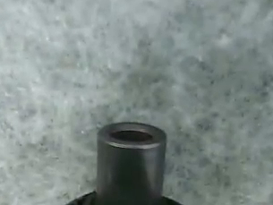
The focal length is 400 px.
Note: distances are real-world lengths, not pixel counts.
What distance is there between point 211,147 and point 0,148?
6.7 centimetres

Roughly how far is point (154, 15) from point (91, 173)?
2.07 inches

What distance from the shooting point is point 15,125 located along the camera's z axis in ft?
0.423

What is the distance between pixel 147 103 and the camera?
125 mm

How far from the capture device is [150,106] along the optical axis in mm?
125

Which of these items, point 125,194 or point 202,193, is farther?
point 202,193

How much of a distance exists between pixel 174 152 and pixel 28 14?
0.060m

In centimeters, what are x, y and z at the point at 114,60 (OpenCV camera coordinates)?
(-0.6, -1.3, 12.4)

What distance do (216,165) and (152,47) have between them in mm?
42

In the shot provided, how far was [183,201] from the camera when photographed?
12.8cm

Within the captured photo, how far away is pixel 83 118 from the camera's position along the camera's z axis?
5.00 inches

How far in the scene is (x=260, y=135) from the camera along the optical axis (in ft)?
0.406

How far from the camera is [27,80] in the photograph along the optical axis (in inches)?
4.99

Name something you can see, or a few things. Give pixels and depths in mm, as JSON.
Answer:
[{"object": "black sleeve", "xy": [130, 183], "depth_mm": 106}]

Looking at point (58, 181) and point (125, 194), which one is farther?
point (58, 181)

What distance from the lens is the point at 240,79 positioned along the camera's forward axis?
12.2cm

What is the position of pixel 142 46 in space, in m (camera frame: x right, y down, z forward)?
(0.002, -0.017, 0.123)
